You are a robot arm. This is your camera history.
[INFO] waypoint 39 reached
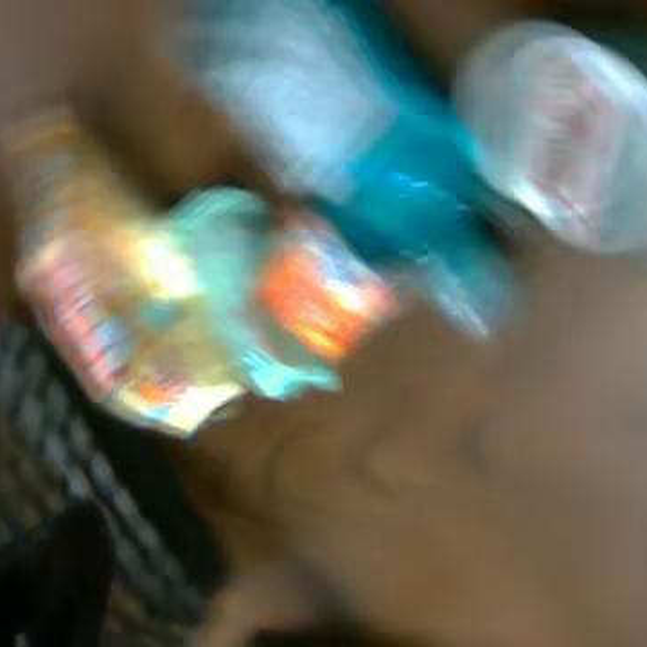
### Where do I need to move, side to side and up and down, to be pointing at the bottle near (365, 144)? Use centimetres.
1.2 centimetres left / 4.0 centimetres up.

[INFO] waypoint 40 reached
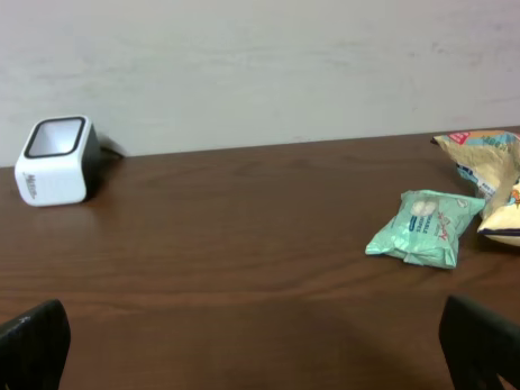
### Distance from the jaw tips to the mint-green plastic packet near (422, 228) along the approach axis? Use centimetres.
About 24.2 centimetres.

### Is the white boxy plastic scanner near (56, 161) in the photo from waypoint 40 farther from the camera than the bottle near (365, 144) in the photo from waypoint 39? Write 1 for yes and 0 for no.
1

